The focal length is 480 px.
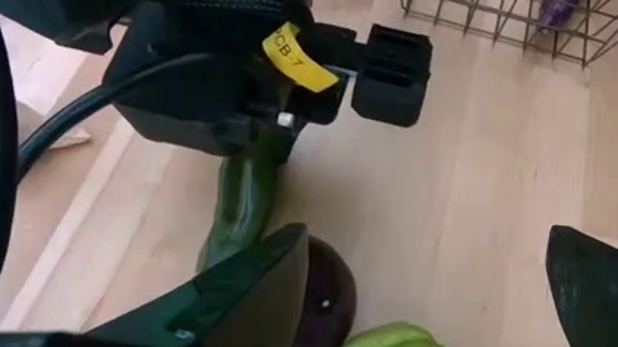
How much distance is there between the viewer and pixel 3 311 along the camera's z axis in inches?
11.58

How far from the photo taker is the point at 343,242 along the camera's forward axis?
11.88 inches

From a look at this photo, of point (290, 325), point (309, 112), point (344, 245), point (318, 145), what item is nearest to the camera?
point (290, 325)

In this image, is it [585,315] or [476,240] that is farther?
[476,240]

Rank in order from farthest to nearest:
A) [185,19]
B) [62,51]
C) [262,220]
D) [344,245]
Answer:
[62,51] → [344,245] → [262,220] → [185,19]

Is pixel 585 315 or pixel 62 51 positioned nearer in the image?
pixel 585 315

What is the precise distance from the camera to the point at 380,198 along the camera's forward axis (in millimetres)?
313

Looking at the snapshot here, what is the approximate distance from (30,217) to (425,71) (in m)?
0.257

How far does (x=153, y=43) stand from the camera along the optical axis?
17.5cm

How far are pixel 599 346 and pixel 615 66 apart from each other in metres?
0.360

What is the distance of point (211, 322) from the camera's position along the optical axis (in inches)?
2.64

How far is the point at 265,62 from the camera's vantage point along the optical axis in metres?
0.174

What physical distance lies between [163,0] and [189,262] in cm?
17.4

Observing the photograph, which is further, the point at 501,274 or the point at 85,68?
the point at 85,68

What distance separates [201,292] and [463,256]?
0.250 m

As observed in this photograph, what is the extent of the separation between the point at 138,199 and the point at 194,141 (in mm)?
148

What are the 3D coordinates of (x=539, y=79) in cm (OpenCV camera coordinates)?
(18.0, -7.4, 34.8)

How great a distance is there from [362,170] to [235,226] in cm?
9.9

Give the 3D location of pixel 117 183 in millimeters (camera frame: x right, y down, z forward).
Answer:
(-120, 6, 323)

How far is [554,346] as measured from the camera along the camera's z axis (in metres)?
0.270

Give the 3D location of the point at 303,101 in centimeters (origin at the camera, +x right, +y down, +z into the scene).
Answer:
(-0.2, -3.6, 23.7)

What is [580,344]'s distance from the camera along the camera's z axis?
3.27 inches

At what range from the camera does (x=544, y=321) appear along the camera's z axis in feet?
0.905
